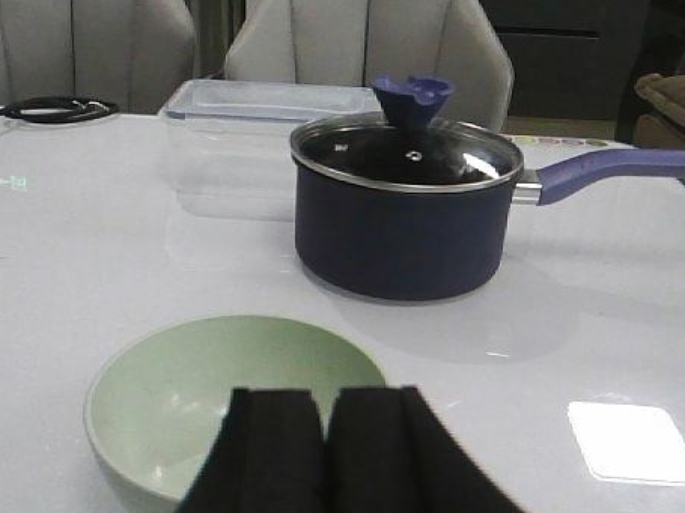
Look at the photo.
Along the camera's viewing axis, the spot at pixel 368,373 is 36.5 cm out.
